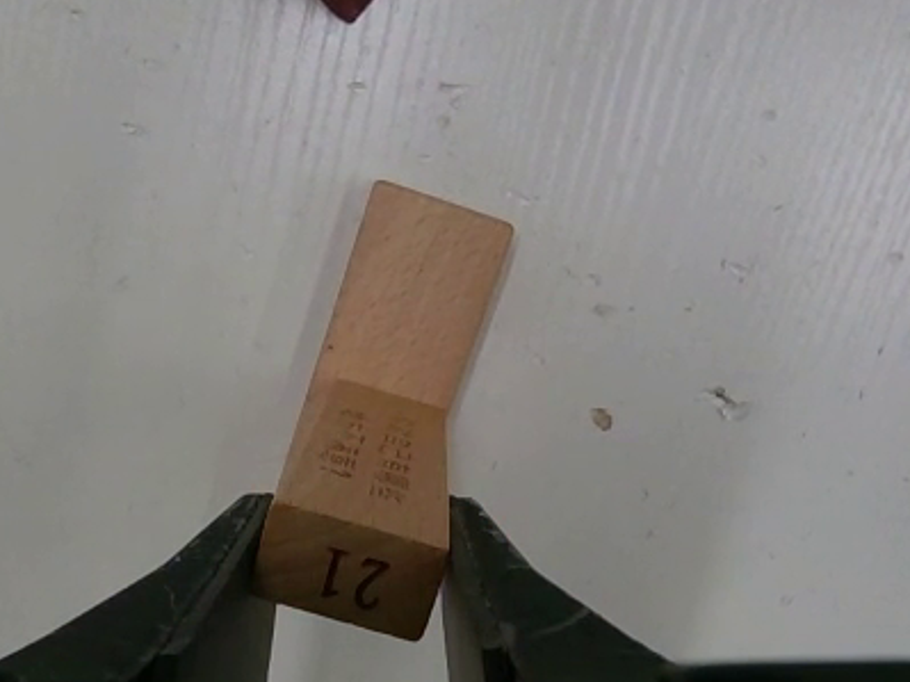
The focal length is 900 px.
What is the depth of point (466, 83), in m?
0.185
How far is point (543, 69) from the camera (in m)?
0.183
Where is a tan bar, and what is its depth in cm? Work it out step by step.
Position in the image: (418, 304)
Opposite edges: (344, 281), (482, 328)
Size in the image = √((482 - 344)² + (328 - 281)²) = 146 px
Physical size ≈ 3.0 cm
Depth = focal length · physical size / size in the image = 900 · 3.0 / 146 = 18.5 cm
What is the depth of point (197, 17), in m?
0.185
